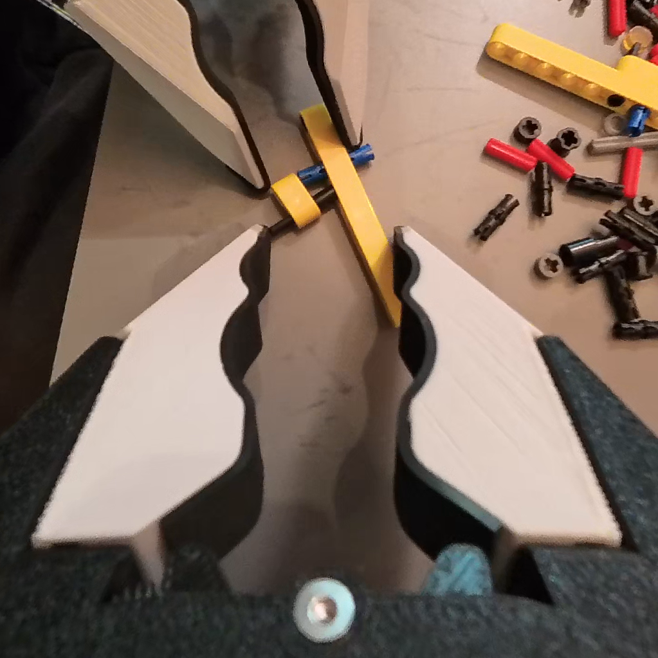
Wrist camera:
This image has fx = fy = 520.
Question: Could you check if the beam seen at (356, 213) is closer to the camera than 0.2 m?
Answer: Yes

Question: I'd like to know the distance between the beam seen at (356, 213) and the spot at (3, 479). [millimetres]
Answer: They're about 108 mm apart.

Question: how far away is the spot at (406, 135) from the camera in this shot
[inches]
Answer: 6.2 in or so.

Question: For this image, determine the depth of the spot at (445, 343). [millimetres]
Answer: Around 94 mm.

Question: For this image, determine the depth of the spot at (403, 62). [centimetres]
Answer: Maybe 15.9 cm.

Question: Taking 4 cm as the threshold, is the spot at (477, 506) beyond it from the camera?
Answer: Yes

